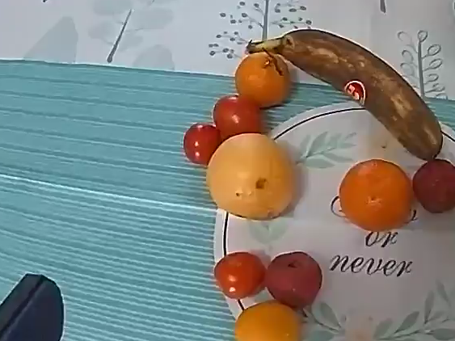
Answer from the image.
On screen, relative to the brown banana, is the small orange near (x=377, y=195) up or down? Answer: down
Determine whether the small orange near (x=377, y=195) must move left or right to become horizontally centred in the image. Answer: left
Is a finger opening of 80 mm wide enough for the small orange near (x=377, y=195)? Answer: yes
